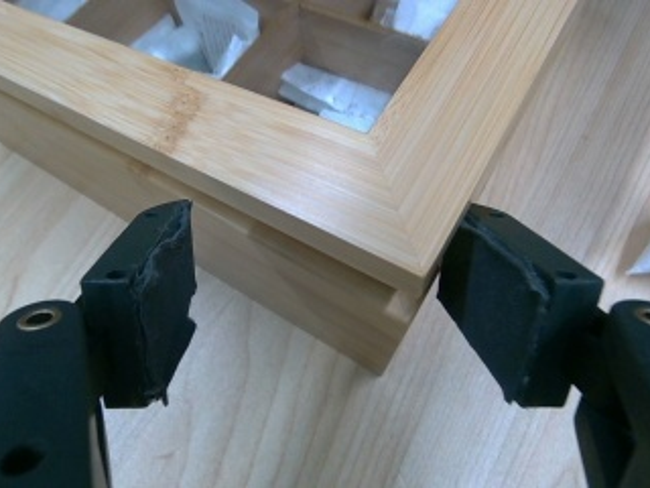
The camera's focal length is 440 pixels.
Estimate how far from the lens the spot at pixel (92, 251) is.

Maybe 7.7 inches.

Between the lid at (265, 141) and the spot at pixel (608, 373), how far is it?

Around 2.9 inches, point to point.

What's the z-distance of the spot at pixel (344, 88) from the camera?

It's roughly 6.2 inches from the lens.

Looking at this photo, what's the depth of the lid at (265, 141)?

I'd say 3.7 inches.

What's the depth of the spot at pixel (608, 373) in this frame?

Somewhere near 2.8 inches.

